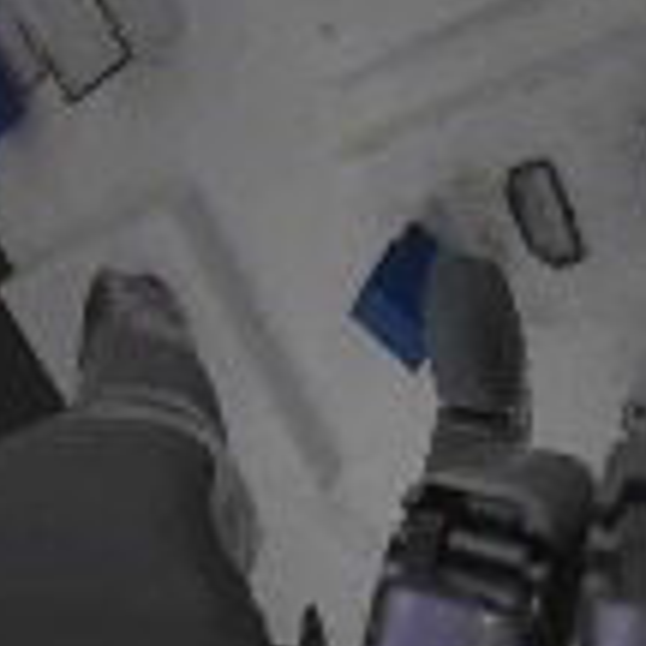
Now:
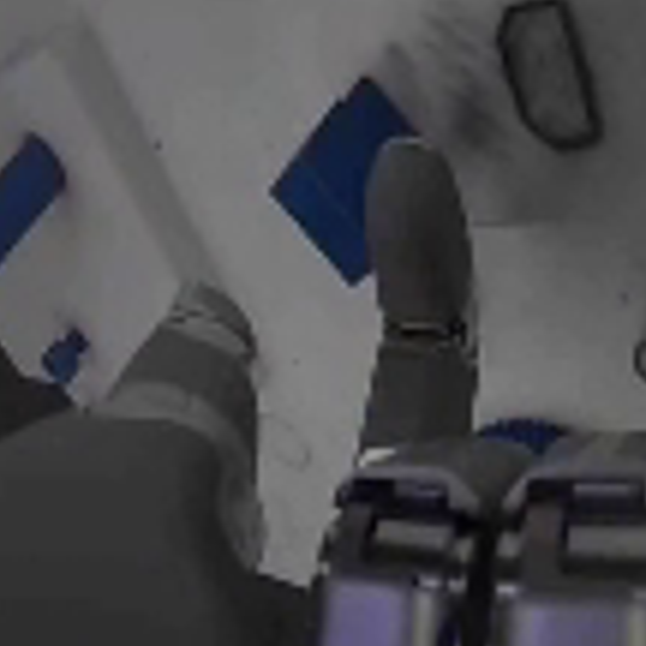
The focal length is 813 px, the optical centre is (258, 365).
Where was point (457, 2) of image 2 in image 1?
[476, 167]
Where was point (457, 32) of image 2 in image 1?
[478, 188]
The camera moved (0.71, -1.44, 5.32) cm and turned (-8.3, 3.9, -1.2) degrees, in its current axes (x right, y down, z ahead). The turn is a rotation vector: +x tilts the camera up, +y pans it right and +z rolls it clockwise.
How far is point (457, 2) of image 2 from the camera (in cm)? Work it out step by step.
Same point in image 1: (476, 167)
Lens distortion: too large to triangulate
Estimated depth ≈ 12.3 cm
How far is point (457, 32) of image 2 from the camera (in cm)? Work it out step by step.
Same point in image 1: (478, 188)
Lens distortion: too large to triangulate
Estimated depth ≈ 12.6 cm
